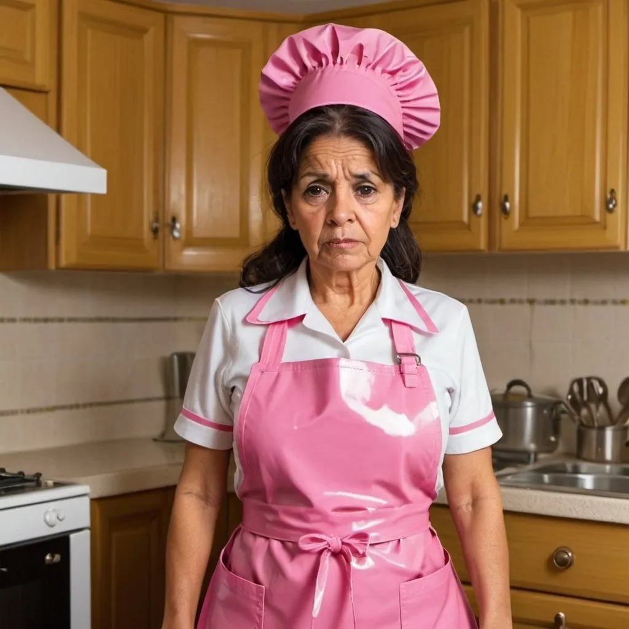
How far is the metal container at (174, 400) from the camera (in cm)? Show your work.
Endpoints: (180, 351), (165, 442)
True size ≈ 30.6 cm
Apparent size = √((180 − 165)² + (442 − 351)²) = 92 px
Focal length ≈ 1010 px
Depth = focal length × true size / apparent size = 1010 × 30.6 / 92 = 335.9 cm
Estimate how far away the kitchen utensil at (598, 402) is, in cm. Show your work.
Endpoints: (588, 377), (598, 426)
True size ≈ 14.3 cm
Apparent size = √((598 − 588)² + (426 − 377)²) = 50 px
Depth = focal length × true size / apparent size = 1010 × 14.3 / 50 = 288.9 cm
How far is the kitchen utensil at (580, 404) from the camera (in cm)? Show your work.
Endpoints: (581, 377), (583, 424)
True size ≈ 13.5 cm
Apparent size = √((583 − 581)² + (424 − 377)²) = 47 px
Depth = focal length × true size / apparent size = 1010 × 13.5 / 47 = 290.1 cm
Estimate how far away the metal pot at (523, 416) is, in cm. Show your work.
Endpoints: (519, 379), (519, 452)
True size ≈ 21.1 cm
Apparent size = 452 − 379 = 73 px
Depth = focal length × true size / apparent size = 1010 × 21.1 / 73 = 291.9 cm
